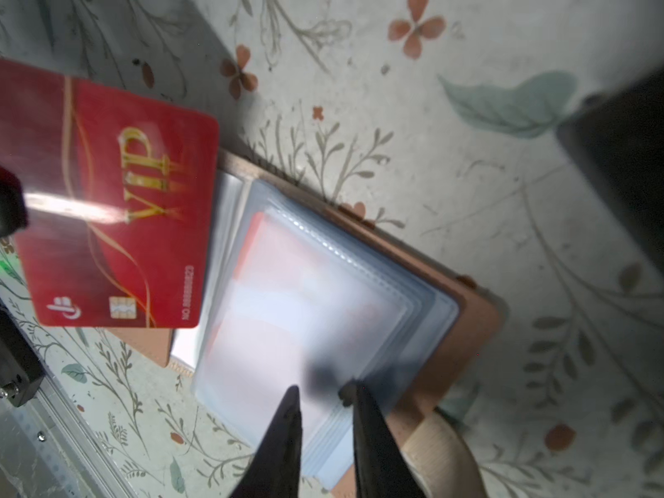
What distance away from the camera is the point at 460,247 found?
78 millimetres

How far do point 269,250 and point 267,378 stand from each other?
4.7 centimetres

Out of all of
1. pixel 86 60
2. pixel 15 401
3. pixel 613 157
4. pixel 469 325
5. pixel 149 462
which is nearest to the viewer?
pixel 613 157

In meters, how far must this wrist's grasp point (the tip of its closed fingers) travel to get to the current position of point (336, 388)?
0.005

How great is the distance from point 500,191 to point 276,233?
0.213 ft

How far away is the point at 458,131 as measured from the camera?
71 millimetres

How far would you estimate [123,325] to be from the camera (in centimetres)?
10.9

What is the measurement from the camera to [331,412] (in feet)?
0.331

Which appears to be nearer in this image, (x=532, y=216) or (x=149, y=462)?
(x=532, y=216)

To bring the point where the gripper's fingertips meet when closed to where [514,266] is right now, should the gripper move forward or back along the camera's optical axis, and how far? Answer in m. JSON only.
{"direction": "back", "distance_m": 0.022}

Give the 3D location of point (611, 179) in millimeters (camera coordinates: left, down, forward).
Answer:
(-63, -15, 62)

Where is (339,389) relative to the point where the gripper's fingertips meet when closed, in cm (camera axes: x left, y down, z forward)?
(-0.2, -0.4, 0.1)

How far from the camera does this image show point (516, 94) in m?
0.065

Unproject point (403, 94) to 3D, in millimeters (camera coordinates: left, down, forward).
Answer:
(-19, -38, 73)

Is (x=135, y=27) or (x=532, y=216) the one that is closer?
(x=532, y=216)

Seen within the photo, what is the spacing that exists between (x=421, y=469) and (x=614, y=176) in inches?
3.76

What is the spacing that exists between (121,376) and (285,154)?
0.173m

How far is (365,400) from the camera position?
0.084 metres

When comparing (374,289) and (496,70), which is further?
(374,289)

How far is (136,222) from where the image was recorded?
9.1 cm

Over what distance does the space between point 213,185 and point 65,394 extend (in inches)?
9.43

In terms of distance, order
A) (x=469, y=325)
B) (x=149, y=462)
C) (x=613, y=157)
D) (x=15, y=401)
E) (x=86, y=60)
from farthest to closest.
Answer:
(x=15, y=401), (x=149, y=462), (x=86, y=60), (x=469, y=325), (x=613, y=157)

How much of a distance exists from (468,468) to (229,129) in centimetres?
13.1

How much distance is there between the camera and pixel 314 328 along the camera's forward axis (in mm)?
94

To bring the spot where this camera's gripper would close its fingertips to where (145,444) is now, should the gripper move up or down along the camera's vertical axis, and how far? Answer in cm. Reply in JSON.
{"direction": "down", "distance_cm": 7.0}

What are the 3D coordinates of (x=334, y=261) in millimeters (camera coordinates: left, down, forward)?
(-1, 3, 87)

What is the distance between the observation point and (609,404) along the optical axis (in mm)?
75
